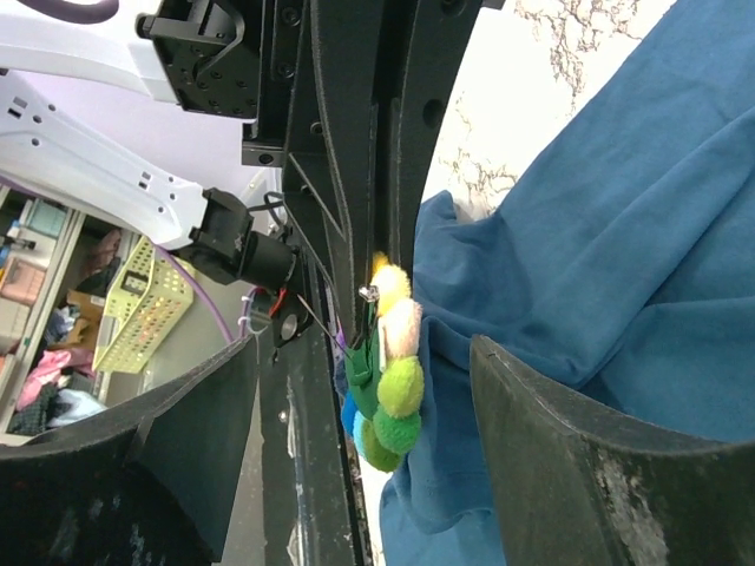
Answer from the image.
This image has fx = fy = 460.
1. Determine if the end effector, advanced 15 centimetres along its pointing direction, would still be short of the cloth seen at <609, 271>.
No.
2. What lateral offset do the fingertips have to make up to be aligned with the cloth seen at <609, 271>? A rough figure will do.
Right by 13 centimetres.
